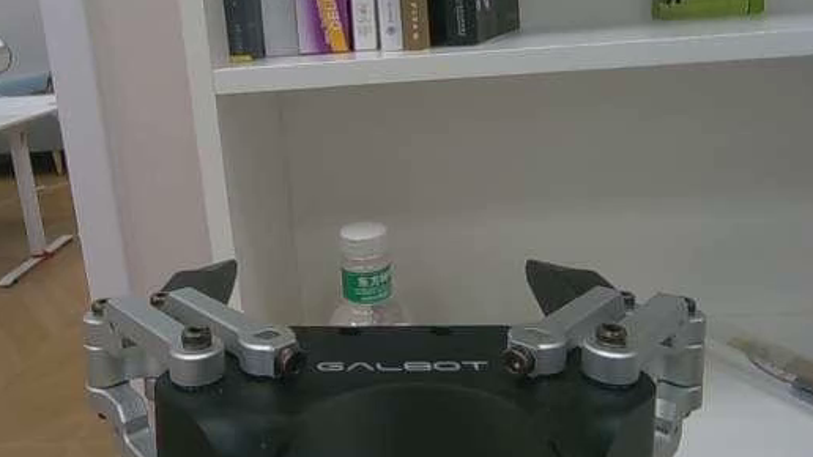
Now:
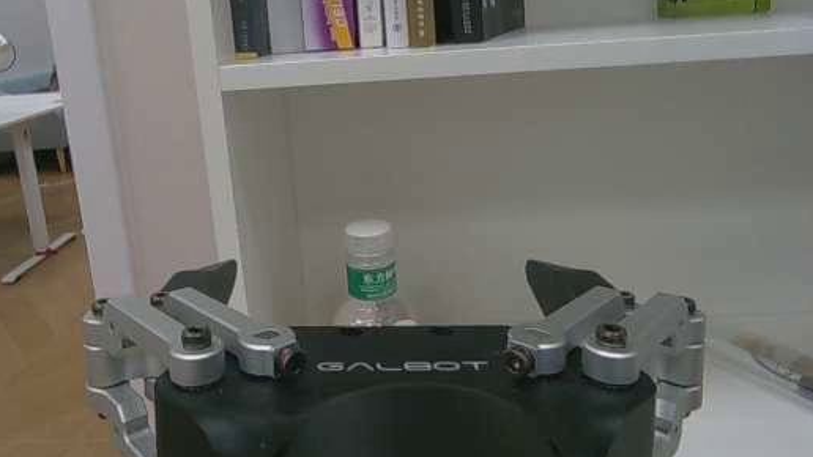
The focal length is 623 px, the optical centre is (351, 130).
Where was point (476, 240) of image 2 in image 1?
[472, 242]
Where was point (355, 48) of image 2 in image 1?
[349, 50]
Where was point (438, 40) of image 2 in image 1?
[433, 42]
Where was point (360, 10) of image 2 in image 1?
[354, 13]
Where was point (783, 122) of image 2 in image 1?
[778, 122]
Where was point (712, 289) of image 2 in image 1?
[711, 290]
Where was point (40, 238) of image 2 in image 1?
[36, 241]
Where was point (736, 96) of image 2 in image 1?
[731, 97]
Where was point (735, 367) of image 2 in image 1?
[730, 368]
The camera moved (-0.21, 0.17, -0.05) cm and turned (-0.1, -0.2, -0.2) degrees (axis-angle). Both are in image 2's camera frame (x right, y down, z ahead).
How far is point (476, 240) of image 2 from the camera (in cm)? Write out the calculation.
Match in image 1: (472, 242)
Lens distortion: small
With the camera's turn undone = (472, 242) rotated by (0.1, 0.2, 0.2) degrees = (474, 241)
Parallax in x = 474 - 476 = -2 px, too small to triangulate
Depth by eye ≈ 70.9 cm
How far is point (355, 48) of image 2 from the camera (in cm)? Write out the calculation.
Match in image 1: (349, 50)
Lens distortion: small
With the camera's turn undone = (349, 50) rotated by (0.1, 0.2, 0.2) degrees = (351, 49)
Parallax in x = 351 - 355 = -4 px, too small to triangulate
Depth by eye ≈ 50.7 cm
